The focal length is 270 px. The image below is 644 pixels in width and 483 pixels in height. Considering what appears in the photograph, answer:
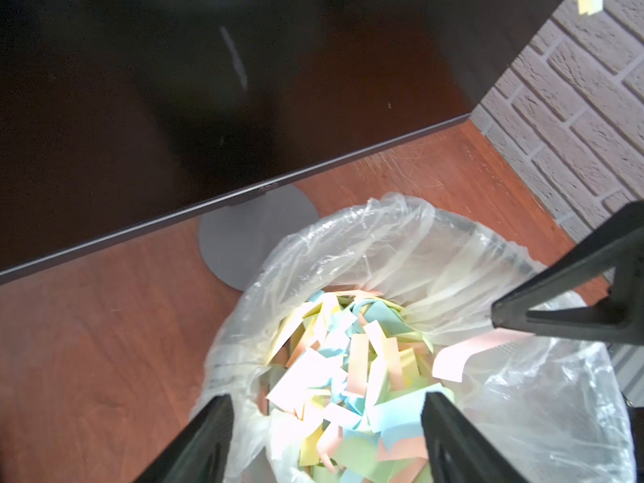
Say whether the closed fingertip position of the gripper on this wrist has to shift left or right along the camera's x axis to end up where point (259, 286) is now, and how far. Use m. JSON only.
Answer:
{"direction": "left", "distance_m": 0.039}

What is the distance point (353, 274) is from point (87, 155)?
20.4cm

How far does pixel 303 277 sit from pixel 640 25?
2.169 feet

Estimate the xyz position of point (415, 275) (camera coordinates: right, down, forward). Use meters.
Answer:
(0.090, 0.031, 0.255)

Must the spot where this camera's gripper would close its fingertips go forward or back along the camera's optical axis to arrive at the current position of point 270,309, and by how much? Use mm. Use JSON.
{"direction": "forward", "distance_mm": 85}

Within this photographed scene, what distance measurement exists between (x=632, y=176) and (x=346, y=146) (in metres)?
0.585

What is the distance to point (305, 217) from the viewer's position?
0.449m

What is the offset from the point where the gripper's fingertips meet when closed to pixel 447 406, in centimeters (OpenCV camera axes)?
(3.5, -0.4, -1.3)

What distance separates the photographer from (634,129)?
459 millimetres

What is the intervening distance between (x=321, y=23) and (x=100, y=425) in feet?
1.480

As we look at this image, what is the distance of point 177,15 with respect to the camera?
0.137 m

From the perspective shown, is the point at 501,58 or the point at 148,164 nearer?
the point at 148,164

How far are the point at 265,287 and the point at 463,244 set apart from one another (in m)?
0.156

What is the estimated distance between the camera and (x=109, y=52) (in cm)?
13.6

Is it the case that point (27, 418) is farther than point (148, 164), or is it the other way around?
point (27, 418)

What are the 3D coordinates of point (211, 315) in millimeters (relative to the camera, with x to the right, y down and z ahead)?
(-156, 98, 386)

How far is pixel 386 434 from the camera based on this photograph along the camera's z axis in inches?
9.67

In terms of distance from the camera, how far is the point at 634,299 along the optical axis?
13.5 cm

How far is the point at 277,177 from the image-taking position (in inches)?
10.82

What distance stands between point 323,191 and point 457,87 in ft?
0.845

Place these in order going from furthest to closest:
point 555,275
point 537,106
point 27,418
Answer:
point 537,106, point 27,418, point 555,275

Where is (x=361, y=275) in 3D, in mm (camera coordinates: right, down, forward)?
(37, 31, 252)

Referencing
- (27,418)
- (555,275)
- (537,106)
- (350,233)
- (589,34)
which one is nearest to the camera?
(555,275)

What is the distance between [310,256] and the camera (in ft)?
0.616

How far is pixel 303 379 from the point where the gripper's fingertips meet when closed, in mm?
174

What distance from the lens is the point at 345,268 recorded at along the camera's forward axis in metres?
0.227

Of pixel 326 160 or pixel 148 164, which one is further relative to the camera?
pixel 326 160
